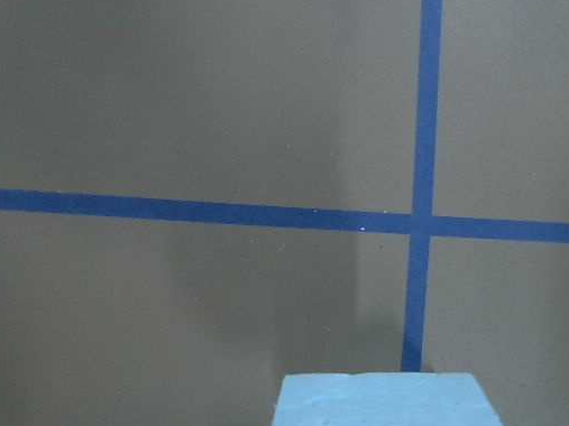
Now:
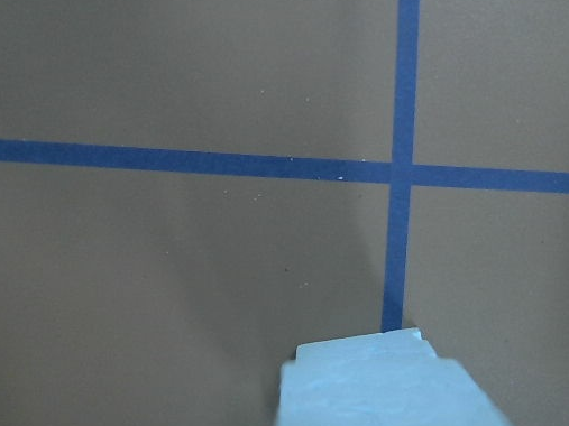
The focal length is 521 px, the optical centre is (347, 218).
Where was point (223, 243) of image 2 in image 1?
[249, 291]
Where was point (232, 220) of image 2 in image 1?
[258, 268]
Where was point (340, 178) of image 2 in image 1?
[362, 229]
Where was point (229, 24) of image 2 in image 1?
[257, 82]
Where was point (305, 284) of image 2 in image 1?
[327, 330]
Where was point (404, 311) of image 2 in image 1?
[423, 356]
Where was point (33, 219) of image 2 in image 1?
[67, 267]
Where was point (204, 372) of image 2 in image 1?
[229, 415]
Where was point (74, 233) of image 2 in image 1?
[107, 281]
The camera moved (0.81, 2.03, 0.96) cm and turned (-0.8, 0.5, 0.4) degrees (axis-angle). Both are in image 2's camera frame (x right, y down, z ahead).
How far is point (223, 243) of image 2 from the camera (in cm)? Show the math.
Same point in image 1: (249, 291)
Lens distortion: small
With the camera's turn undone = (249, 291) rotated by (0.8, -0.5, -0.4) degrees = (245, 284)
Parallax in y = 284 − 243 = 41 px
Pixels from centre = 284 − 218 = 66 px
Depth = (focal length × move down − pixels from centre × move ahead) ÷ parallax = (521 × 2.03 − 66 × 0.96) ÷ 41 = (1057.63 − 63.36) ÷ 41 = 994.27 ÷ 41 = 24.3 cm
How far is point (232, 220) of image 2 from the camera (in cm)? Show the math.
Same point in image 1: (258, 268)
Lens distortion: small
With the camera's turn undone = (258, 268) rotated by (0.8, -0.5, -0.4) degrees = (254, 261)
Parallax in y = 261 − 220 = 41 px
Pixels from centre = 261 − 218 = 43 px
Depth = (focal length × move down − pixels from centre × move ahead) ÷ parallax = (521 × 2.03 − 43 × 0.96) ÷ 41 = (1057.63 − 41.28) ÷ 41 = 1016.35 ÷ 41 = 24.8 cm
